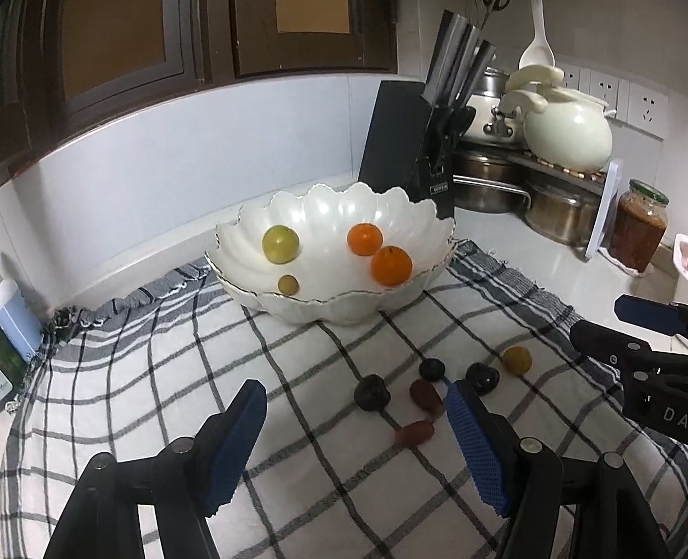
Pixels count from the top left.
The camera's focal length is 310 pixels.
> Can you estimate how far pixel [309, 295] is from pixel [143, 253], in centimeters? Answer in JSON.
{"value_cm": 26.8}
> Could you figure out which of pixel [326, 123] and pixel [309, 295] is farther away? Answer in JSON.
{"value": "pixel [326, 123]"}
> Relative to the camera, is pixel [500, 204] farther off than pixel [591, 182]? Answer in JSON.
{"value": true}
